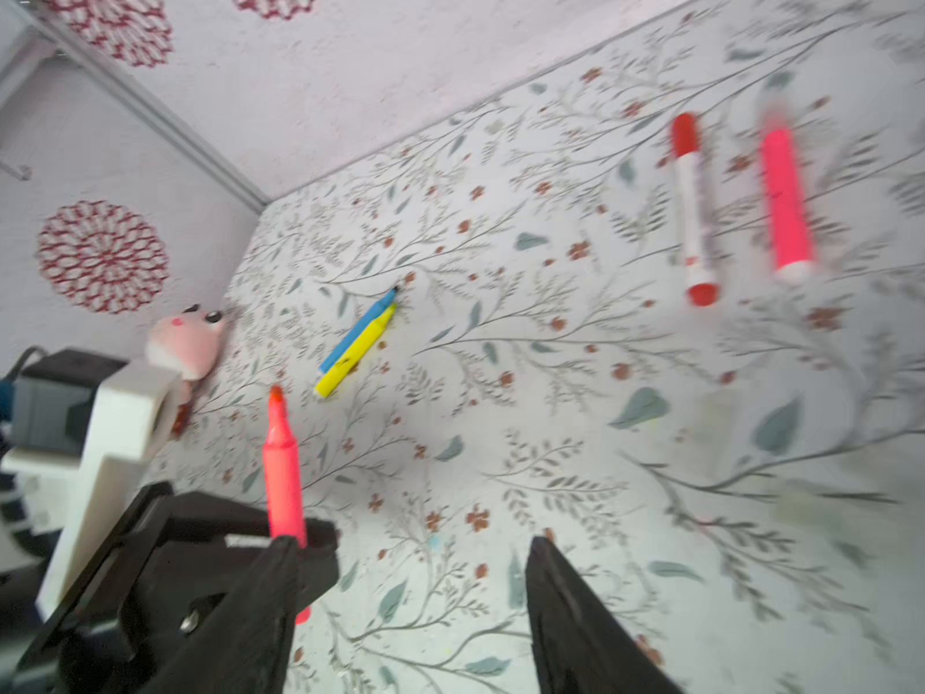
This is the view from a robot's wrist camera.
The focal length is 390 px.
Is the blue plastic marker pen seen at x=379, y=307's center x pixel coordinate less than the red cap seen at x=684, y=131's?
Yes

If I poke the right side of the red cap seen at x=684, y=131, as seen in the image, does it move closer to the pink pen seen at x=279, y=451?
Yes

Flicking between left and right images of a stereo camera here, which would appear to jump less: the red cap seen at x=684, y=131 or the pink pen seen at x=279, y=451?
The red cap

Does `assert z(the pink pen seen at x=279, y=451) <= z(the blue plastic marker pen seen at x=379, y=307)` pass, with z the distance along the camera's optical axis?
Yes

